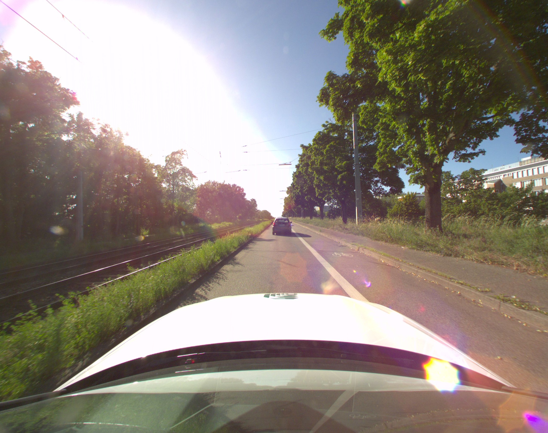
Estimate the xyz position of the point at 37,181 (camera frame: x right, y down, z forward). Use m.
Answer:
(-17.54, -2.39, 14.96)

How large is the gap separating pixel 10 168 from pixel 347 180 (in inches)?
913

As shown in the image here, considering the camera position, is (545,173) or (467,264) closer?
(467,264)

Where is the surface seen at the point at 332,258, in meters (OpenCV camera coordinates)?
(1.96, 1.52, 7.36)

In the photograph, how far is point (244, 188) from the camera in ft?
245

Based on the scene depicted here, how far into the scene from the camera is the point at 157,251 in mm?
10605

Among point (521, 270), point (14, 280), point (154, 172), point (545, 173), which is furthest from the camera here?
point (545, 173)

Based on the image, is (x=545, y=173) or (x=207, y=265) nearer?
(x=207, y=265)

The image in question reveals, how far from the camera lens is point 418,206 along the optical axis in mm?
43767

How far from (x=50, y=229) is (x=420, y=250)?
38246 millimetres

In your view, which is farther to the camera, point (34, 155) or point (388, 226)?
point (34, 155)

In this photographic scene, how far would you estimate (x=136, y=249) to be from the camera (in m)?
12.2

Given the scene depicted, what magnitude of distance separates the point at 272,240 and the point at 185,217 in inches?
1842

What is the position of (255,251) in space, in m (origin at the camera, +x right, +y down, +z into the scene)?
(-0.97, 1.58, 8.94)

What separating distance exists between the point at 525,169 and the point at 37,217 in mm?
126990

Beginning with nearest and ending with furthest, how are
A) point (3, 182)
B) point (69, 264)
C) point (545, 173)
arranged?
1. point (69, 264)
2. point (3, 182)
3. point (545, 173)

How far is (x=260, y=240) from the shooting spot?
13.2 m

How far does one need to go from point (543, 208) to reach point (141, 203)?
77.8m

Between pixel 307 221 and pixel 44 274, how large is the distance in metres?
35.8

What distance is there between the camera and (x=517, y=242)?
20.4 ft

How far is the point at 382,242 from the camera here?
9.92 m

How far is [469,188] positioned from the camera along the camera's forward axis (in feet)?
132

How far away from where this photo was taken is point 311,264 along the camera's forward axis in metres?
6.47
